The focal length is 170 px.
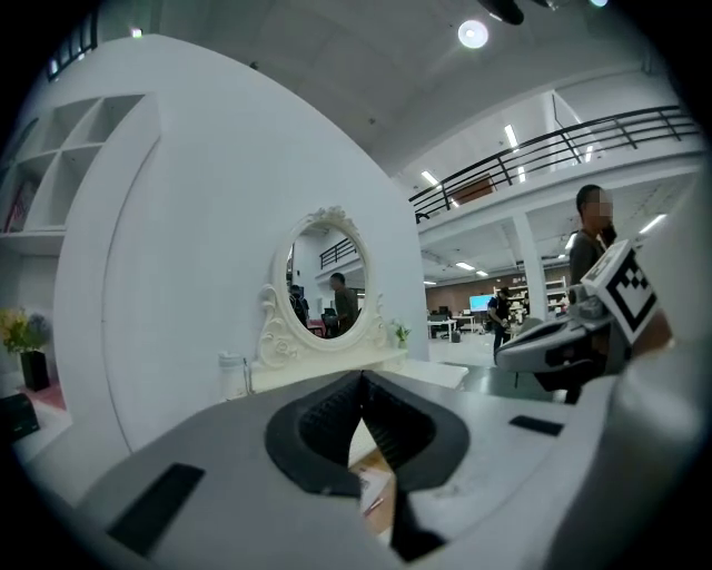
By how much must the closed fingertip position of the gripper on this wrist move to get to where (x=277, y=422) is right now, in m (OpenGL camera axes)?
(-0.036, 0.004, 0.063)

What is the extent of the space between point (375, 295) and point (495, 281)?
736.3 centimetres

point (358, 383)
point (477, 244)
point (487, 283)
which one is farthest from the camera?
point (487, 283)

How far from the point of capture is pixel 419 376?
687mm

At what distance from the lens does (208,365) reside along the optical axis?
457 millimetres

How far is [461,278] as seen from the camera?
6102 mm

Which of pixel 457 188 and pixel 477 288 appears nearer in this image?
pixel 457 188

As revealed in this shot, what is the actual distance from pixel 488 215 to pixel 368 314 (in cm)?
282.2

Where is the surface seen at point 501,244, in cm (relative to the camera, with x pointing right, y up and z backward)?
(337.6, 96.8, -313.0)

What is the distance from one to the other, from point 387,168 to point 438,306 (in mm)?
5415

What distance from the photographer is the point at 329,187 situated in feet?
2.883

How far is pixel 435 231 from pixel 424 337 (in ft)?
8.840

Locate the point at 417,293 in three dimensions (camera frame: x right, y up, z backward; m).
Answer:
(0.468, -0.057, -1.228)

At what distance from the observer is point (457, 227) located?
2742 millimetres

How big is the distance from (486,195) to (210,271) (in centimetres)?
346.4

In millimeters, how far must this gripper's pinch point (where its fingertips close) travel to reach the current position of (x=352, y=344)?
714

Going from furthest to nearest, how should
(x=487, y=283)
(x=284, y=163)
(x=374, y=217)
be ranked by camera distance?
(x=487, y=283) > (x=374, y=217) > (x=284, y=163)

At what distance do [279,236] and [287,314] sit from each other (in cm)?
34.0

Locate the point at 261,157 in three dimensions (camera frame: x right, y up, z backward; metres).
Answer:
(-0.475, 0.649, -0.657)

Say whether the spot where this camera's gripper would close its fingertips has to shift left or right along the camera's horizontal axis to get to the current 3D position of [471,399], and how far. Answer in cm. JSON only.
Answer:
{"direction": "right", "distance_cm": 4.3}

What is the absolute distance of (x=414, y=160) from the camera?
3580 mm

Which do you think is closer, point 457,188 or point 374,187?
point 374,187

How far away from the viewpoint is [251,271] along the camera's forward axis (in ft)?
1.970

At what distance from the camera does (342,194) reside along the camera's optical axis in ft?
3.038

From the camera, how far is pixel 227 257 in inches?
21.70

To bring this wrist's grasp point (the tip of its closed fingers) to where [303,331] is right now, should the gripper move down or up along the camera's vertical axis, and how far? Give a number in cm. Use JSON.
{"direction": "down", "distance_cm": 13.2}

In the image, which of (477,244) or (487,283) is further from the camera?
(487,283)
